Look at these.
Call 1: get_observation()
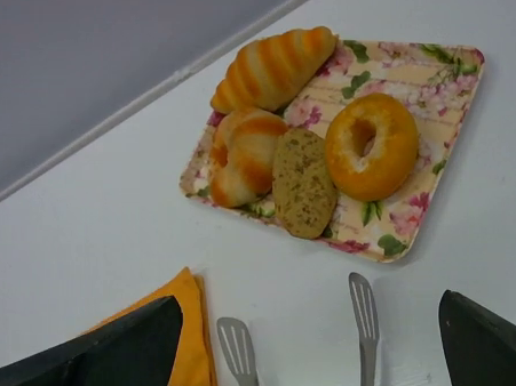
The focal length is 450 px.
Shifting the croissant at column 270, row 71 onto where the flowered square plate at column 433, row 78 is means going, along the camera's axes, 15.6 cm right, 2.2 cm down and 4.0 cm back.
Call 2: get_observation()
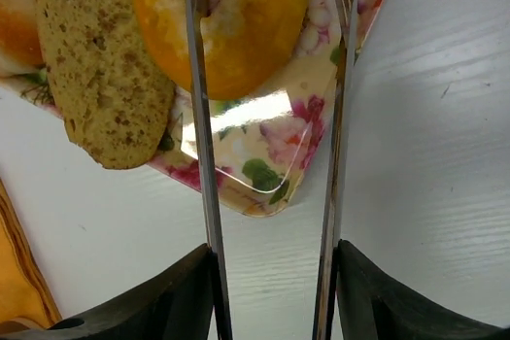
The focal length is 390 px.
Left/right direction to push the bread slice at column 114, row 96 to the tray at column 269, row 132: right.
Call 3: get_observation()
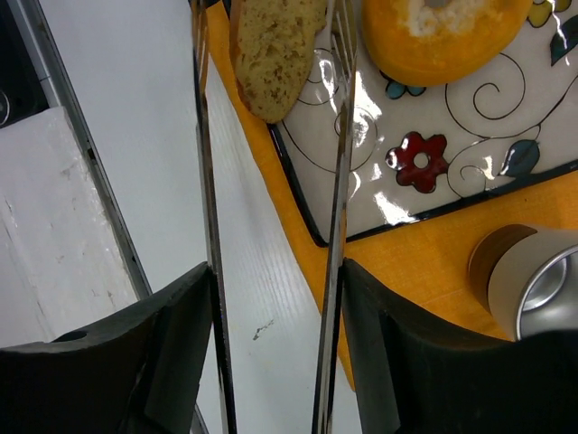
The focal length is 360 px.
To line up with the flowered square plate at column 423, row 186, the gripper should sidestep right.
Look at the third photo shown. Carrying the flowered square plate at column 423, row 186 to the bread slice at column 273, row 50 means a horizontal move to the left in the frame.
